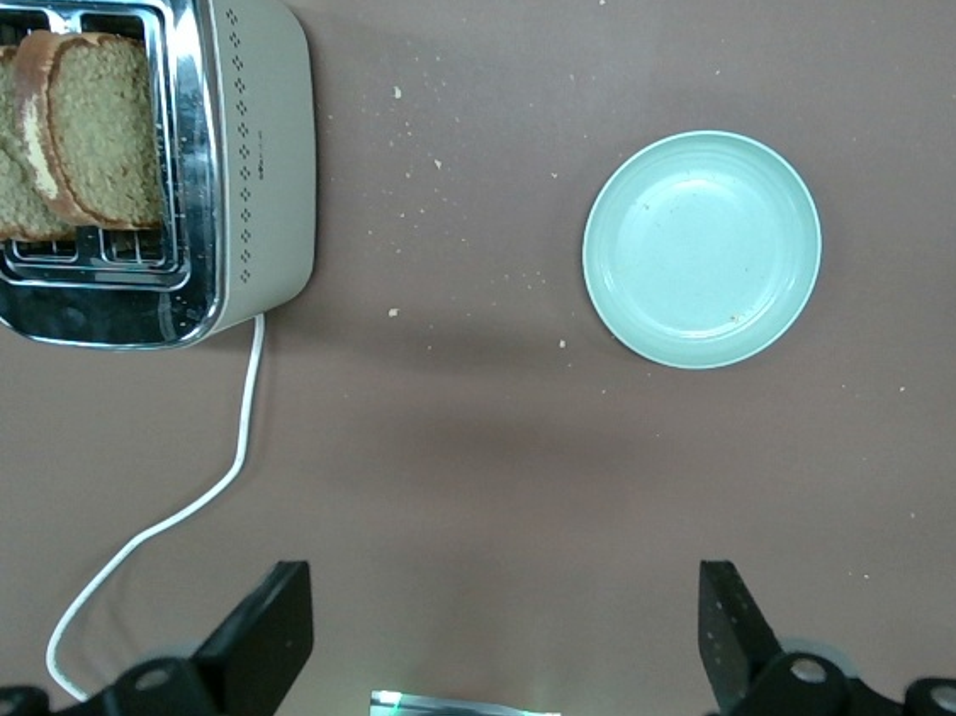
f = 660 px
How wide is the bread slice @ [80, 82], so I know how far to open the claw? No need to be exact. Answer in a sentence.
I'd put it at 7 centimeters.

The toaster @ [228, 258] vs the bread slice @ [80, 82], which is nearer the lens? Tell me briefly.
The bread slice, I think.

